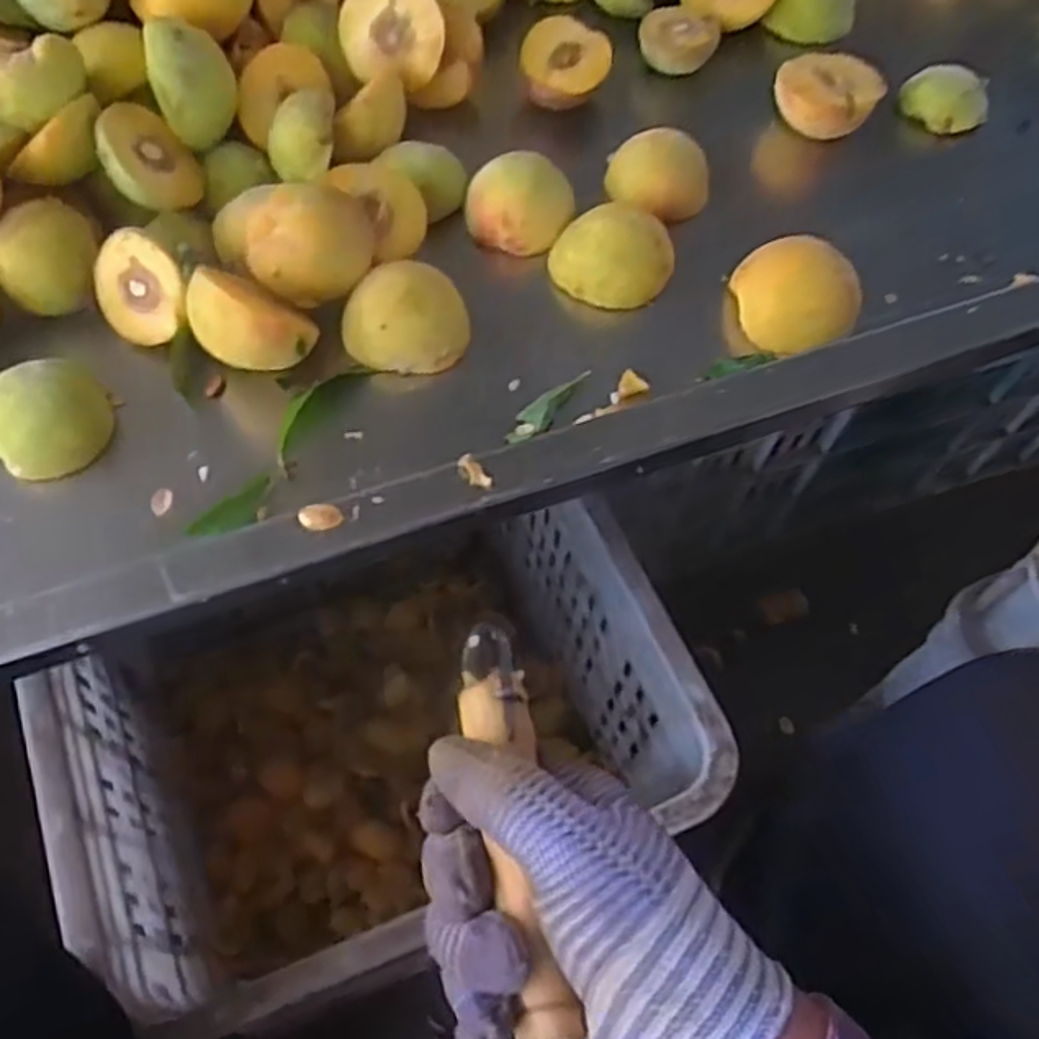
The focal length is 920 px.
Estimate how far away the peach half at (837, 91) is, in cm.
56.3
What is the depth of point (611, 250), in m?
0.491
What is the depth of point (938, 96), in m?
0.557
